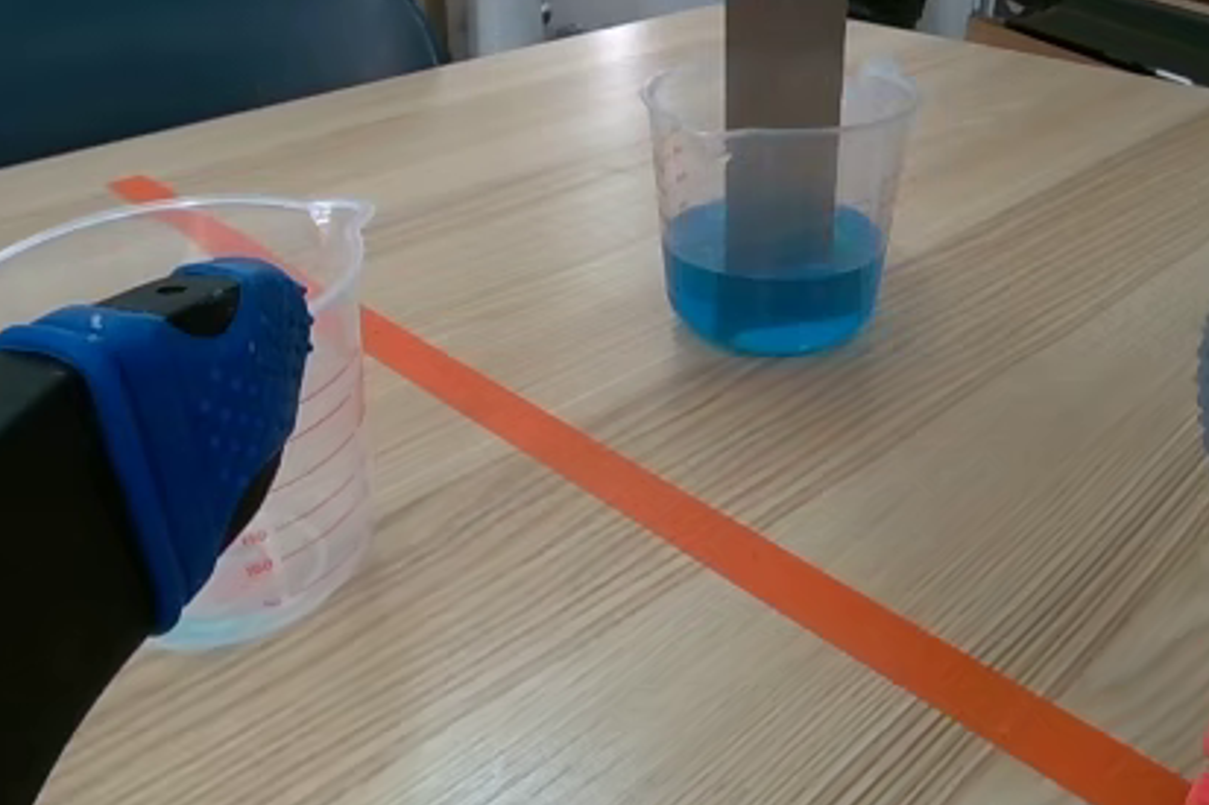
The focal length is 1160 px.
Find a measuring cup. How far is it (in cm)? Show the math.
Position in the image: (774, 294)
Endpoints: (662, 212), (890, 208)
Size in pixels = √((890 - 662)² + (212 - 208)²) = 228 px
True size ≈ 7.6 cm
Depth = focal length · true size / size in pixels = 1160 · 7.6 / 228 = 38.7 cm
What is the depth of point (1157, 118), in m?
0.637
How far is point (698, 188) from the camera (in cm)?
37.4
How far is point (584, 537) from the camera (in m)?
0.308
